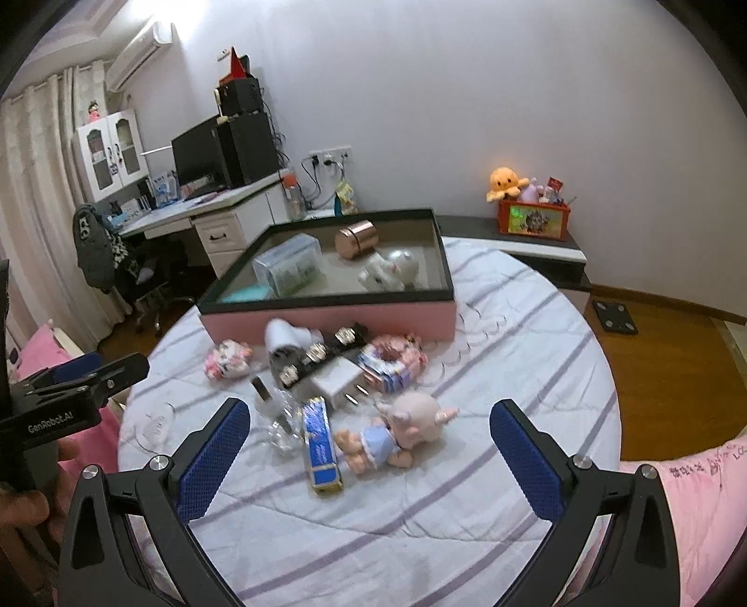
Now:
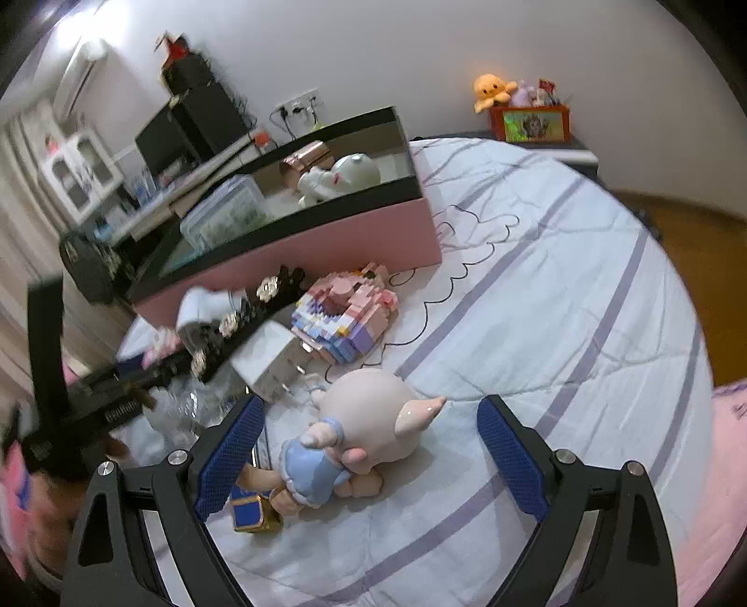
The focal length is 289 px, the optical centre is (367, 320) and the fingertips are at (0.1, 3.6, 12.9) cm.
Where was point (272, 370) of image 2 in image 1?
[345, 389]
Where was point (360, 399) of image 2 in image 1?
[418, 404]
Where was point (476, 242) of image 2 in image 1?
[477, 331]
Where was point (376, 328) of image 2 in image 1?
[414, 373]
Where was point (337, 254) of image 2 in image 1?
[392, 323]
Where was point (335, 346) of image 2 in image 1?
[392, 380]
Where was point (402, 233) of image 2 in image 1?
[435, 319]
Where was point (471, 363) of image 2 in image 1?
[467, 398]
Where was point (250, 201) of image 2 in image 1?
[312, 259]
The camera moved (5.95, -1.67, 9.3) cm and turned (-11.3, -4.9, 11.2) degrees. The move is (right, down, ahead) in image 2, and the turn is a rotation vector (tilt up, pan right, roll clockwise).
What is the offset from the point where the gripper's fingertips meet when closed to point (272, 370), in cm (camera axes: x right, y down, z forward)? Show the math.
Same point in image 1: (345, 389)
Lens distortion: small
Corrected for the turn = (345, 389) rotated by (11.3, 4.9, -11.2) degrees = (378, 331)
Parallax in x = 378 − 272 = 106 px
Pixels from centre = 378 − 367 = 11 px
Depth = (focal length × move right − pixels from centre × move ahead) ÷ parallax = (289 × 5.95 − 11 × 9.3) ÷ 106 = (1719.55 − 102.3) ÷ 106 = 1617.25 ÷ 106 = 15.3 cm
Right of the camera ≈ -5.3 cm
Down from the camera ≈ 2.8 cm
From the fingertips = (right, down, depth) − fingertips = (-5.3, 2.8, 15.3) − (0.1, 3.6, 12.9) = (-5.4, -0.8, 2.4) cm
Between the fingers? no
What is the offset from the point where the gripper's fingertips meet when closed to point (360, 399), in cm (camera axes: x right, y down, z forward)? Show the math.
Same point in image 1: (418, 404)
Lens distortion: too large to triangulate
Depth ≈ 9.7 cm
Right of the camera = (x − centre x) × depth ÷ focal length = (360 − 367) × 9.7 ÷ 289 = -0.2 cm
Down from the camera = (y − centre y) × depth ÷ focal length = (399 − 320) × 9.7 ÷ 289 = 2.7 cm
From the fingertips = (right, down, depth) − fingertips = (-0.2, 2.7, 9.7) − (0.1, 3.6, 12.9) = (-0.3, -0.9, -3.2) cm
Between the fingers? maybe
